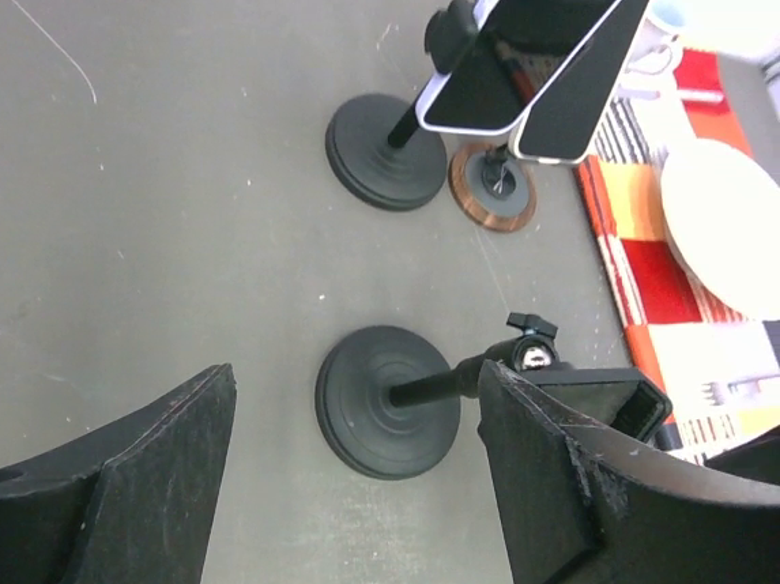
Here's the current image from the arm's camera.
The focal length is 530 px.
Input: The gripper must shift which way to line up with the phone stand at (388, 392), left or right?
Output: right
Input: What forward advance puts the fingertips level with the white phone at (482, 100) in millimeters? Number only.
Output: 231
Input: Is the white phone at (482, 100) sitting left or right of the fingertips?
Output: right
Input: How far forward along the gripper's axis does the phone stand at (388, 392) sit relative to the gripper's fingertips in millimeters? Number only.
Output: 118
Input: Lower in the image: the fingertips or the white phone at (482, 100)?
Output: the fingertips
